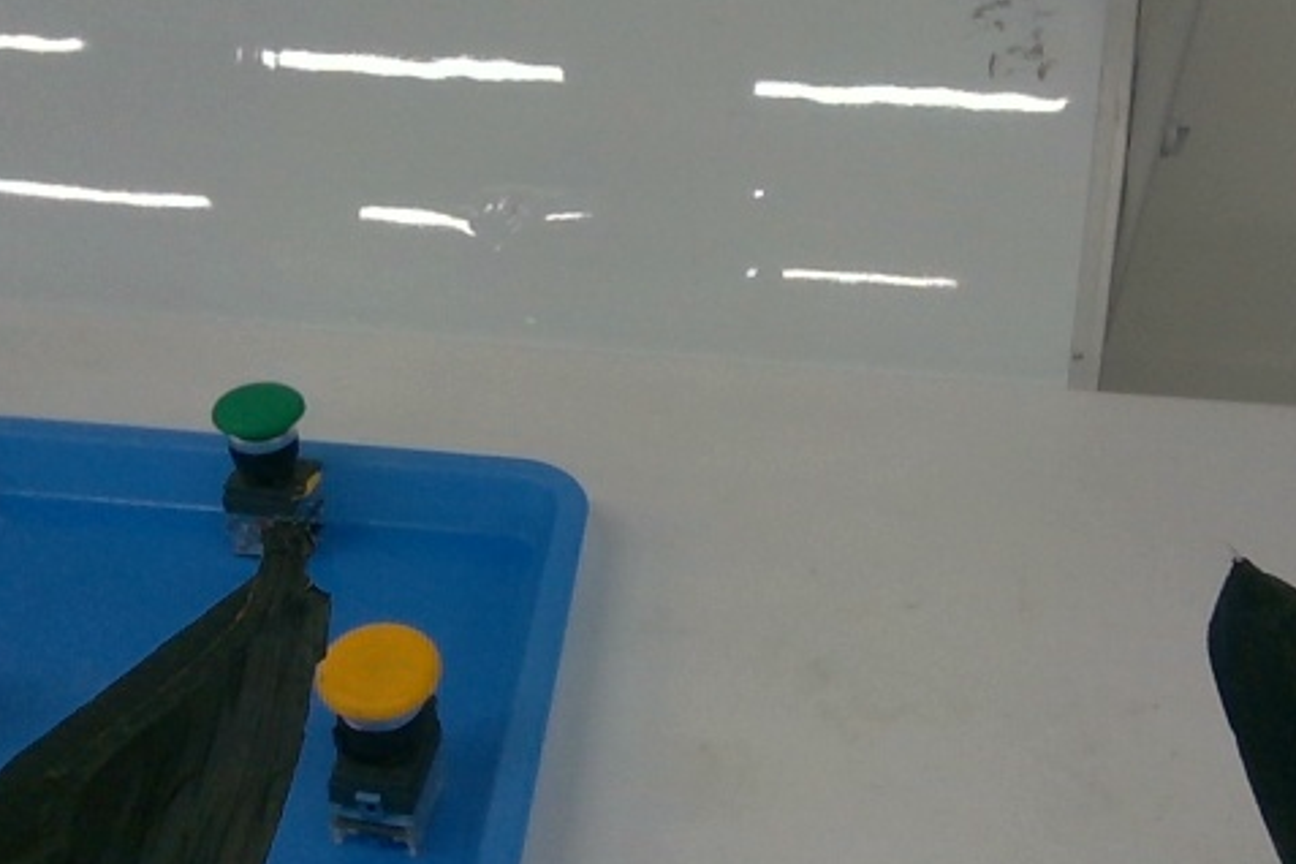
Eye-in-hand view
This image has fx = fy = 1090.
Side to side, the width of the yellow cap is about 0.04 m.
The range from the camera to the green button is 0.46 m.
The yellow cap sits 0.34 m from the camera.
